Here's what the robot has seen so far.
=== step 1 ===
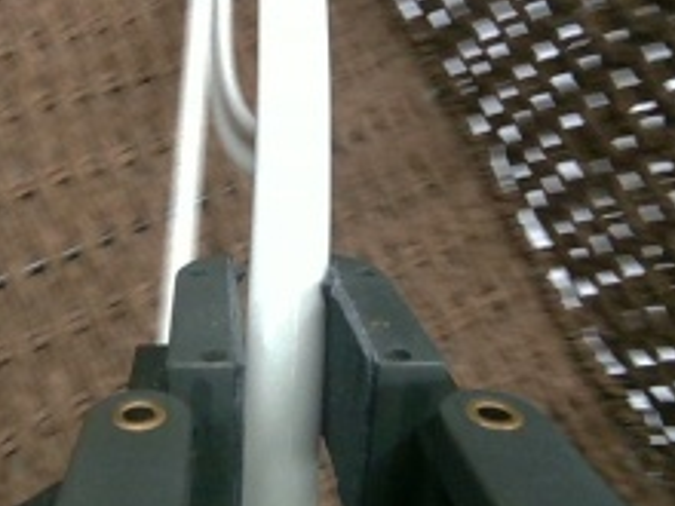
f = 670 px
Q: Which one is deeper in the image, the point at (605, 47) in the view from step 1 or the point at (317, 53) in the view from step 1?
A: The point at (605, 47) in the view from step 1
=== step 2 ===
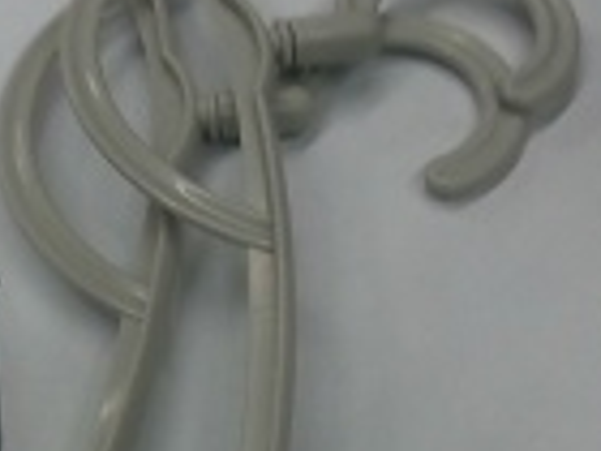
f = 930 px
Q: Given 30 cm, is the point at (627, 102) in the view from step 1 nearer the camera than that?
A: Yes
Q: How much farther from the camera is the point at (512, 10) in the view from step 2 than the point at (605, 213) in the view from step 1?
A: 3.7 cm
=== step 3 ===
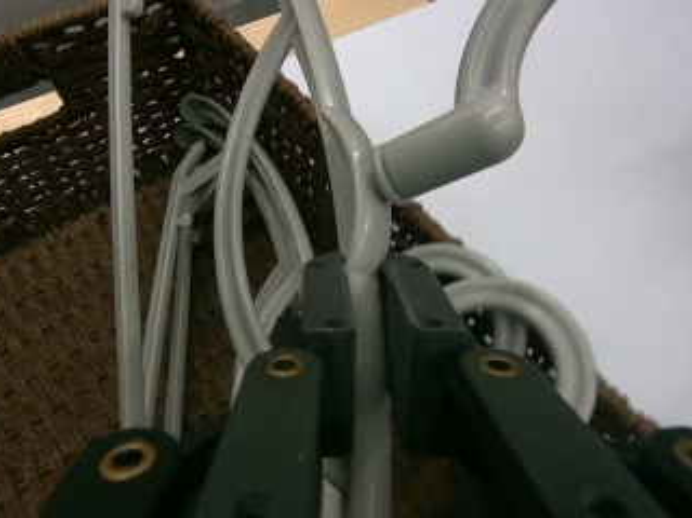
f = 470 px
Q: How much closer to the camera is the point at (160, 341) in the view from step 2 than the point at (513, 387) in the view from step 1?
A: 3.9 cm
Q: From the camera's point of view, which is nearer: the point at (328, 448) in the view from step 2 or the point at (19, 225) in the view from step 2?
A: The point at (328, 448) in the view from step 2
